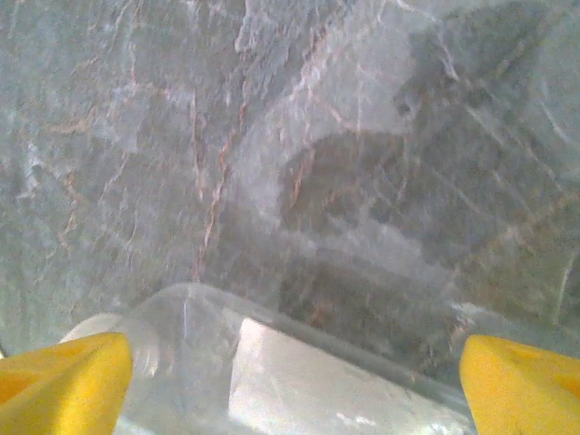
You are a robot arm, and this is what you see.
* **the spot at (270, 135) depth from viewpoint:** 10.9 cm
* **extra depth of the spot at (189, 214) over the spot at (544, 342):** 3.4 cm
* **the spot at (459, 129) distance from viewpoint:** 8.8 cm
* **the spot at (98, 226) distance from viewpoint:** 15.6 cm
